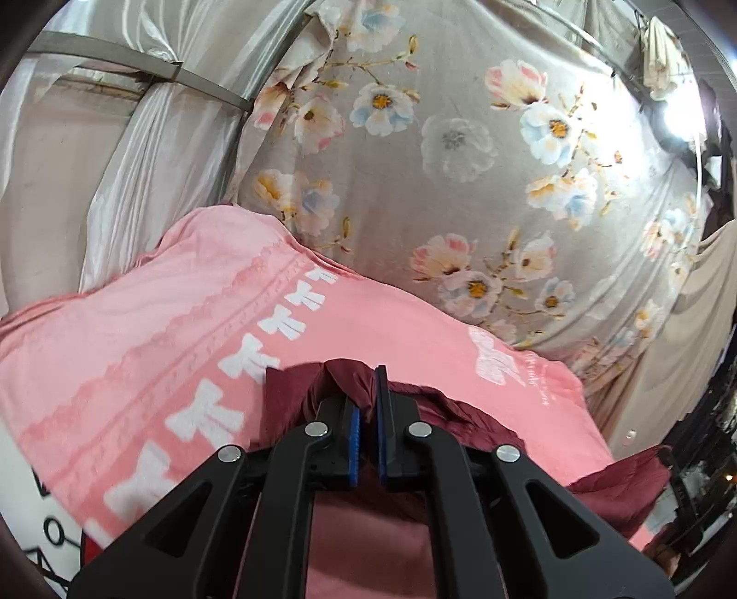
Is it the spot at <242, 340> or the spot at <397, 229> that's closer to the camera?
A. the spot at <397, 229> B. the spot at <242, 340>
B

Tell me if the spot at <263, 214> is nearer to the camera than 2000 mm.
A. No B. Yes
B

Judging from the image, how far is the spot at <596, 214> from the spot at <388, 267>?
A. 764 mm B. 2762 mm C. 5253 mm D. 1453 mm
A

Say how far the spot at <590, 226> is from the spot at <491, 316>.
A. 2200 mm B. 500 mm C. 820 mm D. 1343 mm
B

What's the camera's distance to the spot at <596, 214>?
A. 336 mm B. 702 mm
B

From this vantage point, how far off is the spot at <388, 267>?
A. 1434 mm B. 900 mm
B

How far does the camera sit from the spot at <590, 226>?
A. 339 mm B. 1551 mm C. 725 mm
C

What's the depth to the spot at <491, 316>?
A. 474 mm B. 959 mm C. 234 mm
B

